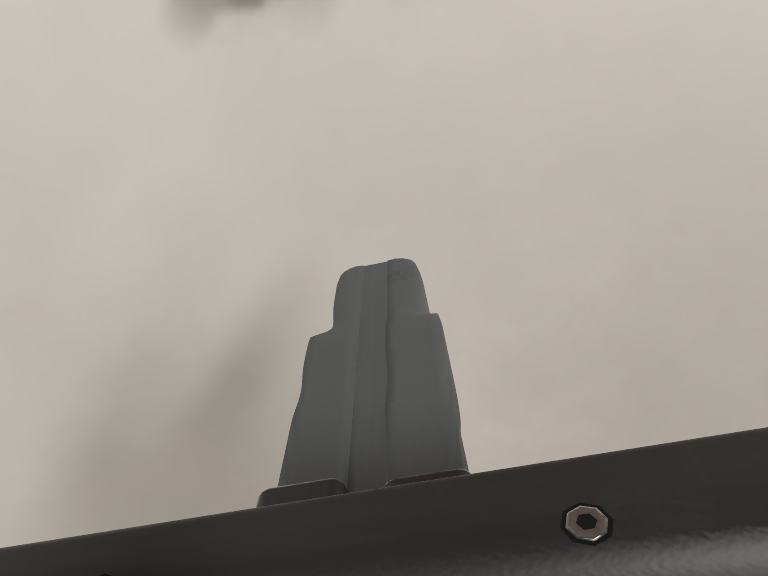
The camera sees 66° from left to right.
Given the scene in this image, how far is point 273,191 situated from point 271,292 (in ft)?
0.171

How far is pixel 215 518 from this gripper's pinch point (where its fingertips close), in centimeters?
9.1

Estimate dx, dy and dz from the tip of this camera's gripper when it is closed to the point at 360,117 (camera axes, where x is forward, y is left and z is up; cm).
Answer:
(9.9, 1.0, 7.4)

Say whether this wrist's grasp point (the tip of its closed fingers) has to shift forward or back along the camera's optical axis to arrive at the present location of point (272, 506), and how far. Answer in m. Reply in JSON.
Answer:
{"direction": "back", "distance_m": 0.086}

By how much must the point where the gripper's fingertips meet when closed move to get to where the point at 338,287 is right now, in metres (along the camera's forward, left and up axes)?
(-0.012, 0.011, 0.002)

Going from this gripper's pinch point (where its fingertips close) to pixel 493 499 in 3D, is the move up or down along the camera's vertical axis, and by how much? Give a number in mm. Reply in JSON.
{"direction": "down", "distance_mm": 20}

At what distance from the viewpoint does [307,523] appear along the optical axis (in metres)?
0.064

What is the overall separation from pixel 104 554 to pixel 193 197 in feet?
0.728

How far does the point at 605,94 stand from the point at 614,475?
222mm

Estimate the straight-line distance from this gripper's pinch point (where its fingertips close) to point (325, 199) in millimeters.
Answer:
127

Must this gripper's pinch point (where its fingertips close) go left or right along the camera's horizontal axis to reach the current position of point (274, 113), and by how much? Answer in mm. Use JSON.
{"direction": "left", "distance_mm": 47}

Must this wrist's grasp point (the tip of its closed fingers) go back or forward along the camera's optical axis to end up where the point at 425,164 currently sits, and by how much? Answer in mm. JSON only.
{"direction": "forward", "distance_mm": 108}

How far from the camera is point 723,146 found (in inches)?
10.10

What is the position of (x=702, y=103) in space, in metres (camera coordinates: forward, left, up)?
(0.248, -0.133, 0.077)

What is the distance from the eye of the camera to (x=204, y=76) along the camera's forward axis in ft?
0.802

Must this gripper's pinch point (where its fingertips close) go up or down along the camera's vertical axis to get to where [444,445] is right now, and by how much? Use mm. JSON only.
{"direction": "down", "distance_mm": 21}

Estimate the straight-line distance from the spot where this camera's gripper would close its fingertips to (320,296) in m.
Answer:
0.144

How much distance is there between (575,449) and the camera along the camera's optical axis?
33.8 cm

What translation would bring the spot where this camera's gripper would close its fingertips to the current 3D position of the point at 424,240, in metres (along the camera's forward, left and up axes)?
(0.126, -0.019, 0.024)

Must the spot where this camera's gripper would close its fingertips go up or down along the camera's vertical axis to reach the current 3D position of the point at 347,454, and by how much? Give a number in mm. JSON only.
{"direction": "down", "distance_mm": 23}
